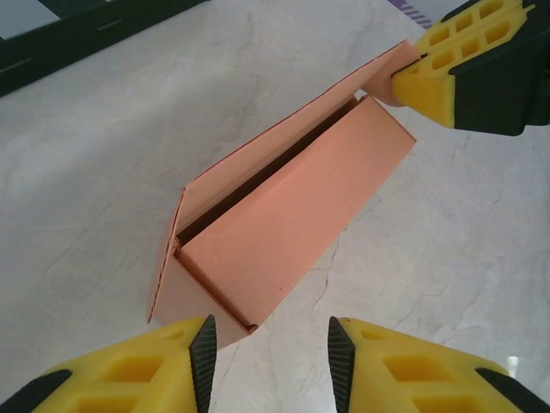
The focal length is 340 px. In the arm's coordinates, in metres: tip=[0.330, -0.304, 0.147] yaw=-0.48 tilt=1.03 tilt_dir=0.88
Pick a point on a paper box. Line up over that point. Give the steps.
Paper box: at (254, 221)
Going straight down, the gripper lands at: (201, 375)
Offset right in the image: about 0.001 m
Offset up in the image: about 0.048 m
Image right, in the arm's axes = (cos(yaw), sin(yaw)) = (cos(-0.48), sin(-0.48)) = (0.887, -0.462)
Image up, in the arm's axes = (-sin(yaw), cos(yaw)) = (0.462, 0.887)
Move = offset right * image right + offset up * image up = 0.001 * (0.887, -0.462) + 0.048 * (0.462, 0.887) = (0.023, 0.042) m
Goal = tip + move = (0.330, -0.304) + (0.023, 0.042) = (0.353, -0.262) m
Length of the move = sqrt(0.023^2 + 0.042^2) = 0.048 m
Lined up already (within 0.02 m)? 0.048 >= 0.02, so no
